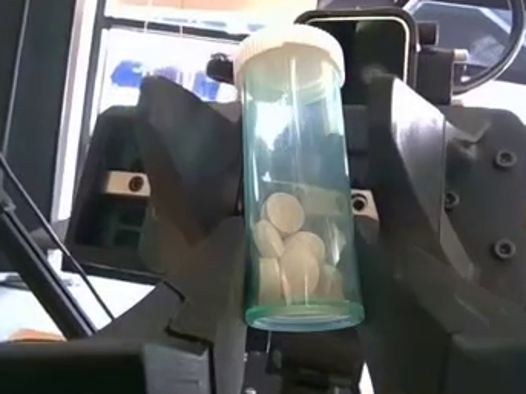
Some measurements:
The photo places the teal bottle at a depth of 0.097m.
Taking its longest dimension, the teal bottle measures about 0.062m.
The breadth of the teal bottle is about 0.021m.
